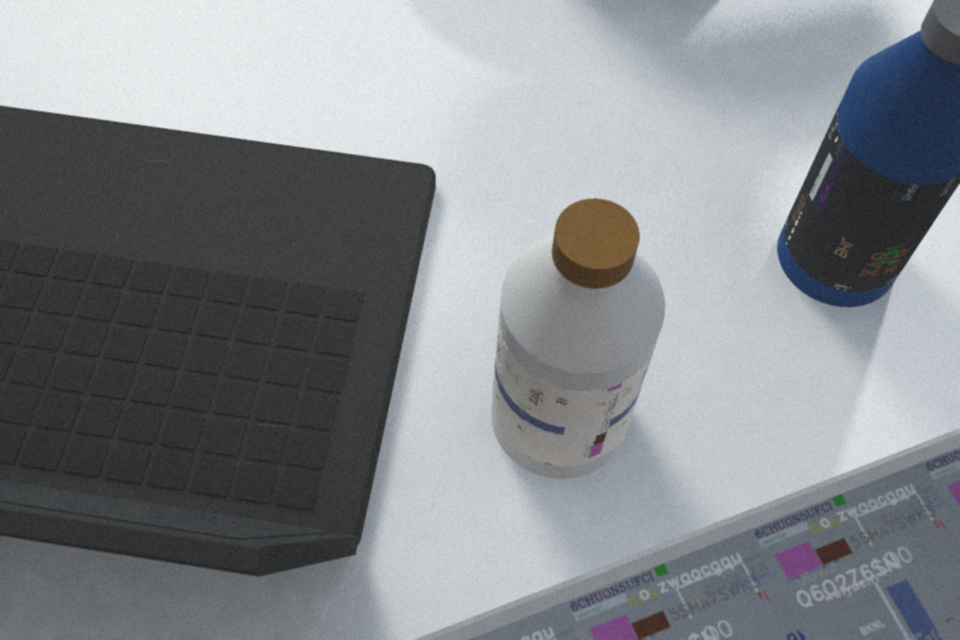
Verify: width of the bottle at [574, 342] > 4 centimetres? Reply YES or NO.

YES

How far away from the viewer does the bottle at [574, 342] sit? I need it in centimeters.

40.8 centimetres

